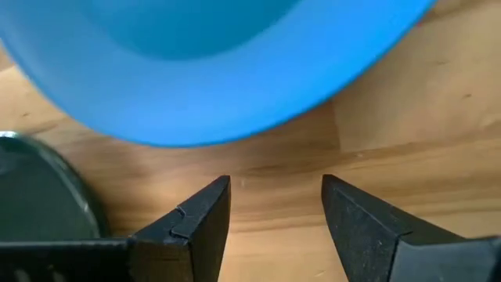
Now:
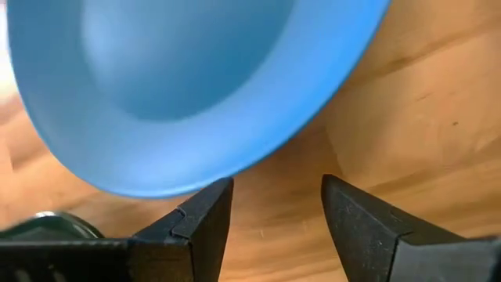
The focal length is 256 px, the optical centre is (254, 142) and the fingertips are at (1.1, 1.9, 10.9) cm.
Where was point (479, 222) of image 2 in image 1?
[466, 197]
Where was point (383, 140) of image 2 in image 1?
[387, 103]
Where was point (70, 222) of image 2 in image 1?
[35, 148]
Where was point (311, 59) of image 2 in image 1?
out of view
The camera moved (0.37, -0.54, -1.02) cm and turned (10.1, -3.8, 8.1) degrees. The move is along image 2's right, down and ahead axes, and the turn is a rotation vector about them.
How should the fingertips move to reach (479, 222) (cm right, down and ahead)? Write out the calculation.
Same point in image 1: (466, 197)
Lens distortion: small
Corrected for the turn = (466, 197) rotated by (-10.1, 3.8, -8.1) degrees = (517, 216)
Disparity in x = 517 - 479 = 38 px
Pixels from centre = 517 - 254 = 263 px
Depth = (focal length × move right - pixels from centre × move ahead) / disparity = (256 × 0.37 - 263 × (-1.02)) / 38 = (94.72 - (-268.26)) / 38 = 362.98 / 38 = 9.6 cm
Right of the camera ≈ 8.5 cm
Down from the camera ≈ 3.1 cm
Offset = (right, down, depth) - fingertips = (8.5, 3.1, 9.6) - (1.1, 1.9, 10.9) = (7.4, 1.2, -1.3) cm
Between the fingers? no
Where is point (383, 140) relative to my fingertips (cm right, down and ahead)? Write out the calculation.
Same point in image 1: (387, 103)
Lens distortion: small
Corrected for the turn = (387, 103) rotated by (-10.1, 3.8, -8.1) degrees = (403, 128)
Disparity in x = 403 - 383 = 20 px
Pixels from centre = 403 - 254 = 149 px
Depth = (focal length × move right - pixels from centre × move ahead) / disparity = (256 × 0.37 - 149 × (-1.02)) / 20 = (94.72 - (-151.98)) / 20 = 246.7 / 20 = 12.3 cm
Right of the camera = (x - centre x) × depth / focal length = (383 - 254) × 12.3 / 256 = 6.2 cm
Down from the camera = (y - centre y) × depth / focal length = (140 - 142) × 12.3 / 256 = -0.1 cm
Offset = (right, down, depth) - fingertips = (6.2, -0.1, 12.3) - (1.1, 1.9, 10.9) = (5.1, -2.0, 1.4) cm
Between the fingers? no
